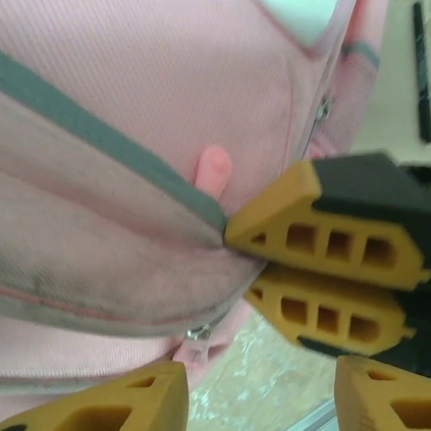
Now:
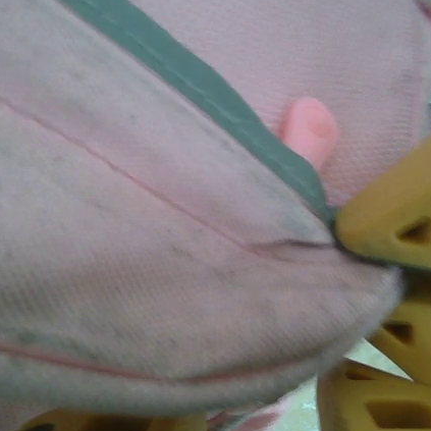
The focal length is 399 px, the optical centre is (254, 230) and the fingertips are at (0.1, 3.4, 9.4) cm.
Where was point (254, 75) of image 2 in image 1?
[178, 138]
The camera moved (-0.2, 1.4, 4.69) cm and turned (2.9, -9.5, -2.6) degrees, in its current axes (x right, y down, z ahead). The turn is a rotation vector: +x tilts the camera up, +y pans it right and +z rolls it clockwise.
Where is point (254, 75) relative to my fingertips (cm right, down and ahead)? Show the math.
Same point in image 1: (178, 138)
Lens distortion: small
Without the rotation = (178, 138) rotated by (-2.9, 9.5, 2.6) degrees = (249, 159)
Disparity in y = 159 - 75 = 84 px
Pixels from centre = 159 - 230 = -71 px
Depth = (focal length * move down - pixels from centre * move ahead) / disparity = (399 * 1.4 - (-71) * 4.69) / 84 = (558.6 - (-332.99)) / 84 = 891.59 / 84 = 10.6 cm
Right of the camera = (x - centre x) * depth / focal length = (254 - 254) * 10.6 / 399 = 0.0 cm
Down from the camera = (y - centre y) * depth / focal length = (75 - 230) * 10.6 / 399 = -4.1 cm
From the fingertips = (right, down, depth) - fingertips = (0.0, -4.1, 10.6) - (0.1, 3.4, 9.4) = (-0.1, -7.5, 1.2) cm
Would closing now pinch that exact spot? no
